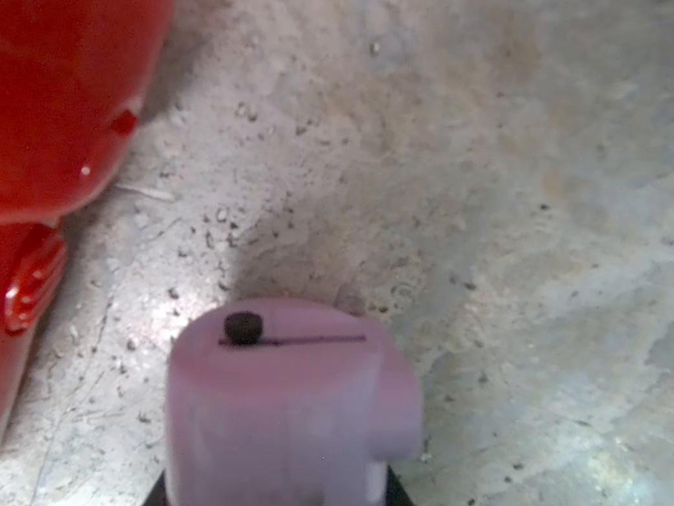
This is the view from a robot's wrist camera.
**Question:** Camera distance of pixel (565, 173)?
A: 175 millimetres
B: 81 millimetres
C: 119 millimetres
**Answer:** B: 81 millimetres

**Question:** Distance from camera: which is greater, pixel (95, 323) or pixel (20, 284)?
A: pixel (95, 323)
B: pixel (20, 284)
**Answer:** A: pixel (95, 323)

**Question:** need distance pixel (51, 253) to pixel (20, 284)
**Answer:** 6 millimetres

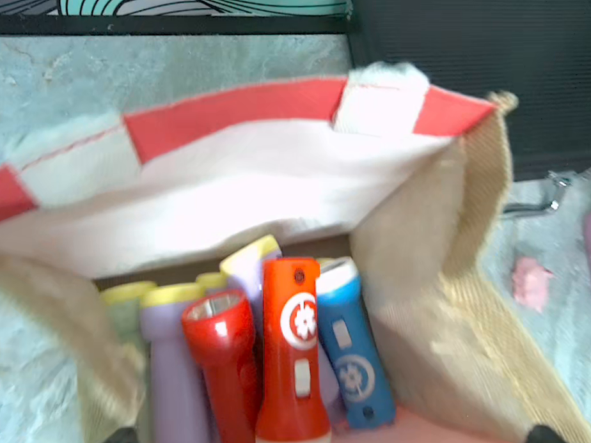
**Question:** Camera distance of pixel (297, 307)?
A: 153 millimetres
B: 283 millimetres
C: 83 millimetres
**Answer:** B: 283 millimetres

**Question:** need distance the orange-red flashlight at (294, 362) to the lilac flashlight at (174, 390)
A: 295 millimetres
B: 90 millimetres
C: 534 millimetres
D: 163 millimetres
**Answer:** B: 90 millimetres

